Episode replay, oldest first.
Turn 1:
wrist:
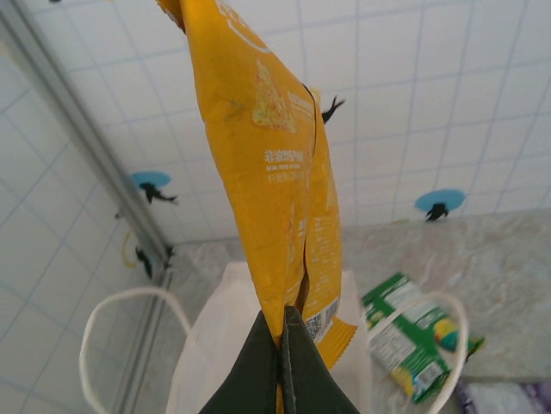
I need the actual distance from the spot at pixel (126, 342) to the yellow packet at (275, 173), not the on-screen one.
The estimated distance from the yellow packet at (275, 173) to the spot at pixel (126, 342) is 0.616 m.
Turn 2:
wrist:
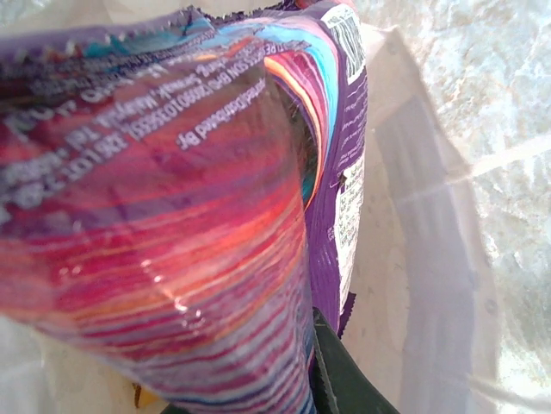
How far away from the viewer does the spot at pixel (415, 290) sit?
The photo places the spot at pixel (415, 290) at a depth of 0.390 m.
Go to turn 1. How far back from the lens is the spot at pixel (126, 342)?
The camera is separated from the spot at pixel (126, 342) by 0.595 m.
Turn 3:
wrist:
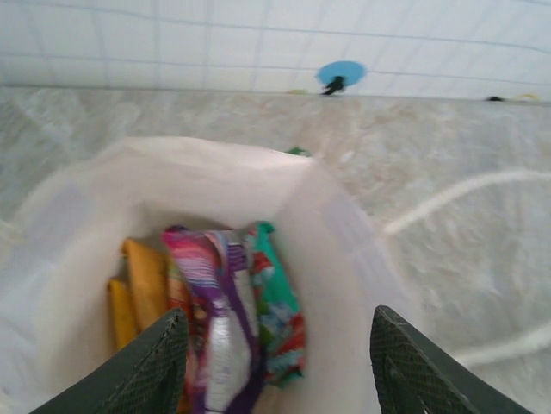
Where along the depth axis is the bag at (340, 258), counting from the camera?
In this image, the depth of the bag at (340, 258) is roughly 0.242 m.
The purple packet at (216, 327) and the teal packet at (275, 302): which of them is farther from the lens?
Looking at the purple packet at (216, 327) and the teal packet at (275, 302), the one further back is the teal packet.
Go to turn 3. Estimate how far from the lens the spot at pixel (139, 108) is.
The spot at pixel (139, 108) lies at roughly 0.504 m from the camera.
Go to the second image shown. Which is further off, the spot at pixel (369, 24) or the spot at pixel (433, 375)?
Measured from the camera, the farther of the spot at pixel (369, 24) and the spot at pixel (433, 375) is the spot at pixel (369, 24).
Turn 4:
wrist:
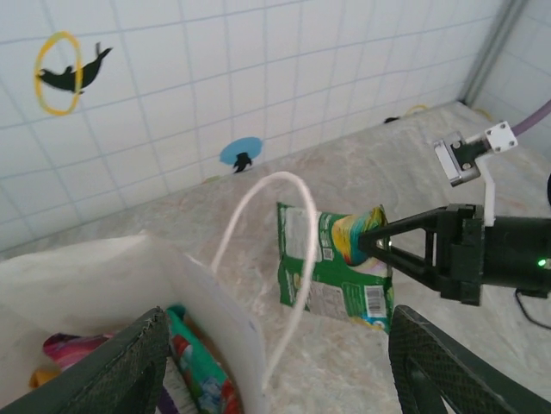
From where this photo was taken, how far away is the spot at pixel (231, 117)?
By my estimate, the spot at pixel (231, 117) is 0.590 m from the camera.
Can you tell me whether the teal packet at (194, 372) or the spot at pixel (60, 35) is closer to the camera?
Of the two, the teal packet at (194, 372) and the spot at pixel (60, 35), the one nearest the camera is the teal packet at (194, 372).
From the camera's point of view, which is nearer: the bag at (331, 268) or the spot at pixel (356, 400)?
Comparing the bag at (331, 268) and the spot at pixel (356, 400), the smaller distance from the camera belongs to the bag at (331, 268).
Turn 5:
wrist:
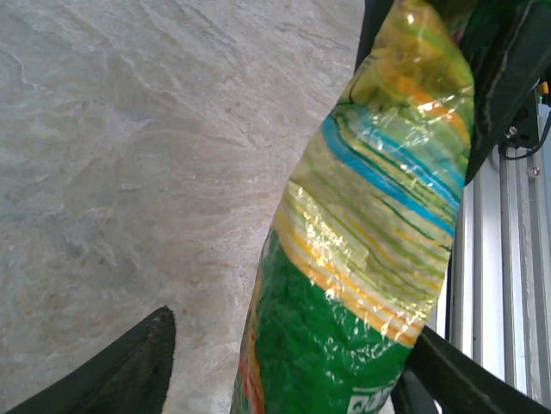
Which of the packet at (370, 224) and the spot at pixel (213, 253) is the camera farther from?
Of the packet at (370, 224) and the spot at pixel (213, 253), the one farther from the camera is the spot at pixel (213, 253).
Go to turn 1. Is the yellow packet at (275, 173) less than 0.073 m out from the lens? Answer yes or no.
no
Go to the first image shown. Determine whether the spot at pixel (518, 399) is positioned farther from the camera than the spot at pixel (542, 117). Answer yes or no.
no
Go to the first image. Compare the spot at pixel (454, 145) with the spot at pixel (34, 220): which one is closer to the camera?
In the depth comparison of the spot at pixel (454, 145) and the spot at pixel (34, 220), the closer one is the spot at pixel (34, 220).
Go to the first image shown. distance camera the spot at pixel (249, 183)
Measured from the camera, the spot at pixel (249, 183) is 0.087 m away.
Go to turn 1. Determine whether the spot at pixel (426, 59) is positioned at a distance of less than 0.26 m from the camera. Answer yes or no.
no
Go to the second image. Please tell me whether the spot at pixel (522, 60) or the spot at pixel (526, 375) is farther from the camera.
Of the pair the spot at pixel (522, 60) and the spot at pixel (526, 375), the one farther out is the spot at pixel (522, 60).
